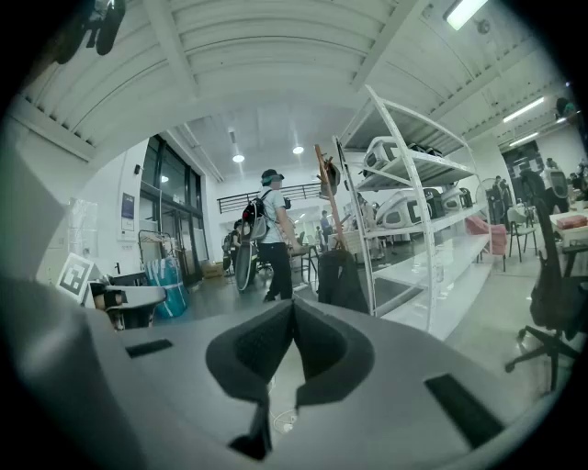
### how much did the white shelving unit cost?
Can't tell from the photo.

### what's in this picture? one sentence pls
A fisheye view from a gripper of a bright workshop-like room, with a person wearing a backpack and headgear, a white shelving unit, and some chairs and tables.

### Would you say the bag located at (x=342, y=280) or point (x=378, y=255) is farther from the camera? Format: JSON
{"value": "point (x=378, y=255)"}

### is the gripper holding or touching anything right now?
No, the gripper doesn't appear to be holding anything.

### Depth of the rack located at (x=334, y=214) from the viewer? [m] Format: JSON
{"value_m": 0.86}

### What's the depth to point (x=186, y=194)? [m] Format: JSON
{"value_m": 4.33}

